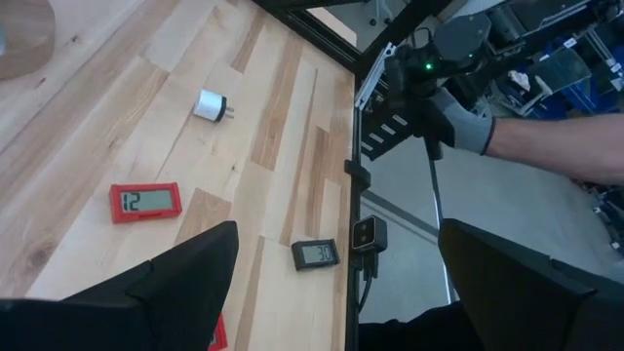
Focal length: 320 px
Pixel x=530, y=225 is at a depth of 3326mm.
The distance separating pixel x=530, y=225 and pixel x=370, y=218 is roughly 3648mm.
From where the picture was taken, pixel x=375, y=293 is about 1612mm away.
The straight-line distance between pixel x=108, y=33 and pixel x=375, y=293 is 1550mm.
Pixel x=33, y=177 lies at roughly 283mm from the camera.
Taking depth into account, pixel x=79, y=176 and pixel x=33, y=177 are 33mm apart.
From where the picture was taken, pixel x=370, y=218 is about 466mm away.
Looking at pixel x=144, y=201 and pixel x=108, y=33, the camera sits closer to pixel x=144, y=201.
